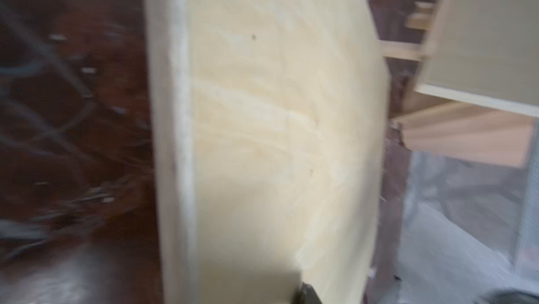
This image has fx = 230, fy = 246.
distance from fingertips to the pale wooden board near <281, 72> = 8.3 cm
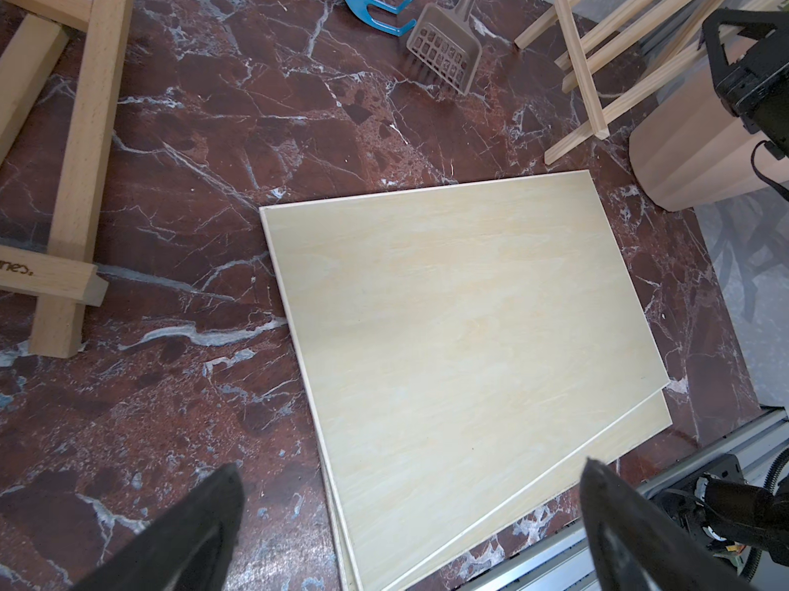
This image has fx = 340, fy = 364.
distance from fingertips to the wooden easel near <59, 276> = 22.7 cm
